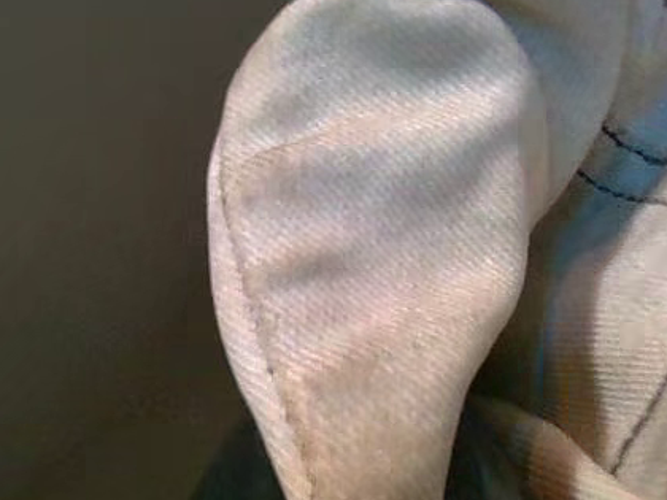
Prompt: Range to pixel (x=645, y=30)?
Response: About 4.8 in.

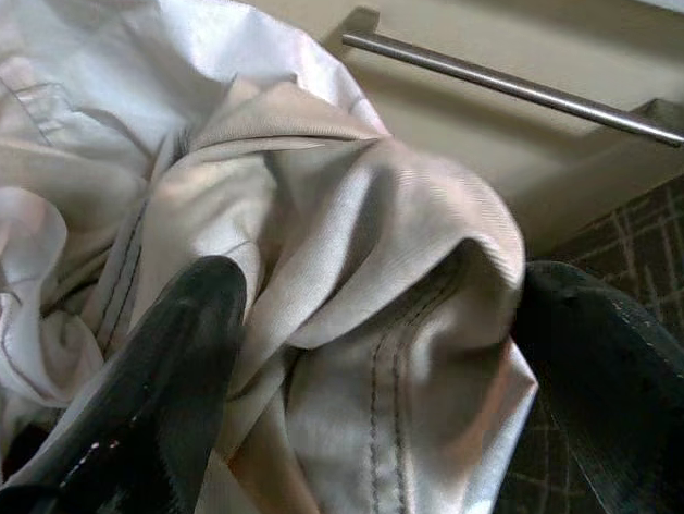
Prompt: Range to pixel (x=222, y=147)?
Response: About 5.2 in.

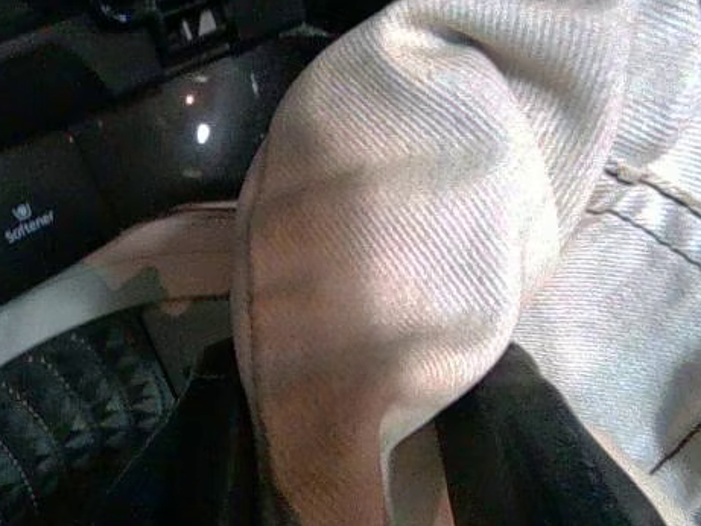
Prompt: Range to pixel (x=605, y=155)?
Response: About 3.3 in.

